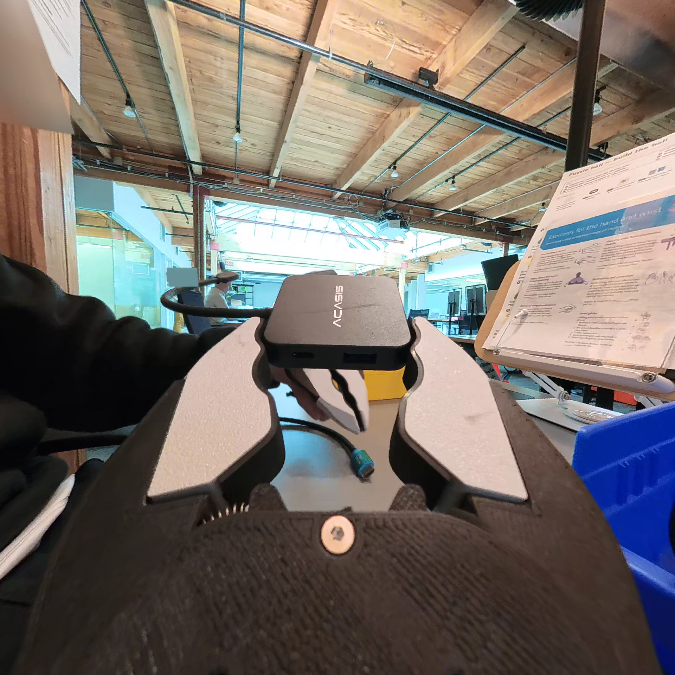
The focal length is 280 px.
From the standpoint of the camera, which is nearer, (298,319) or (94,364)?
(298,319)

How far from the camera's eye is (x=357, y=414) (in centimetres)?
30.2

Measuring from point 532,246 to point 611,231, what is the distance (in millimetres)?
124

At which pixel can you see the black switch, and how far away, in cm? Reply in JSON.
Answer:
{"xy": [338, 317], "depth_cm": 12.3}

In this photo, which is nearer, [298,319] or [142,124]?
[298,319]

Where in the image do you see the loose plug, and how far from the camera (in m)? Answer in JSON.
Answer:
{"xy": [361, 462], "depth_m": 0.289}

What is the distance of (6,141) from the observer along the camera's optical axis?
0.63 m

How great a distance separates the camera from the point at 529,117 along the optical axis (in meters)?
3.22

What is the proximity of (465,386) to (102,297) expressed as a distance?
602.8 cm

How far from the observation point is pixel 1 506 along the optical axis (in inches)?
9.35

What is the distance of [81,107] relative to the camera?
345.7cm

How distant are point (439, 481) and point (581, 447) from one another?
14.7cm

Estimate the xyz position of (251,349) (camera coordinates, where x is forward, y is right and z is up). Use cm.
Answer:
(10.3, -3.1, -0.4)

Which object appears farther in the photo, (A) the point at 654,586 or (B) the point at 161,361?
(B) the point at 161,361

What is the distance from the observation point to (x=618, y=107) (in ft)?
11.17

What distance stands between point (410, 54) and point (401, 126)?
698 mm

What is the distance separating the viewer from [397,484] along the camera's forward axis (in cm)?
27.3

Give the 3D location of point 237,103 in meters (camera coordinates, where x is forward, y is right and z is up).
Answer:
(3.491, -1.237, 2.888)

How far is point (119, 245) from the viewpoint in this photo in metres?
4.97
